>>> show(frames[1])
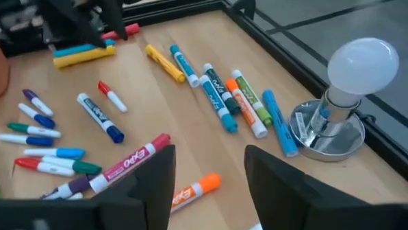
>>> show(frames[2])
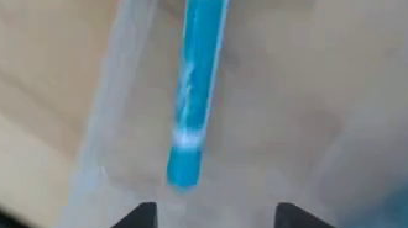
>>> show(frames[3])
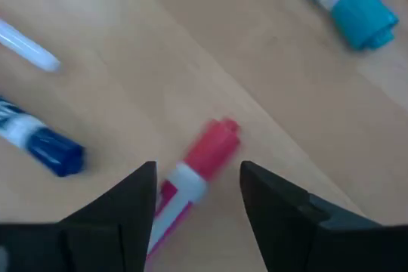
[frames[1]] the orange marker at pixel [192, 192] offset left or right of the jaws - 0.5 cm to the left
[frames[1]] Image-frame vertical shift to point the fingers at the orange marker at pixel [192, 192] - down
